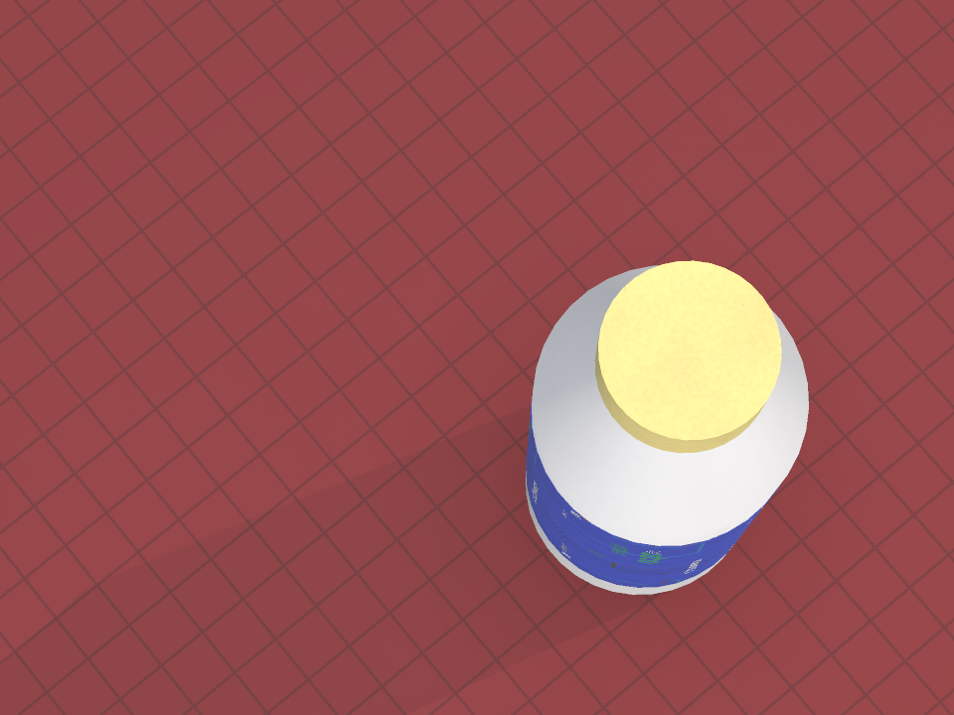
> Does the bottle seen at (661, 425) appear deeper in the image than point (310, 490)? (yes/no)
No.
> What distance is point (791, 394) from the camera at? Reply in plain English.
43.3 centimetres or so.
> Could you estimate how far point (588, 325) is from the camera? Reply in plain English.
I'd say 43.1 centimetres.
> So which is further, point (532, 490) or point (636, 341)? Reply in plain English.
That would be point (532, 490).
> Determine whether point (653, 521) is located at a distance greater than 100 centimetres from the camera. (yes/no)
No.
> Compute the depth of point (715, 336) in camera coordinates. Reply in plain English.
The depth is 40.1 centimetres.
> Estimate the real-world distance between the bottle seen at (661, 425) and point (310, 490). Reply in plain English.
About 16.0 centimetres.
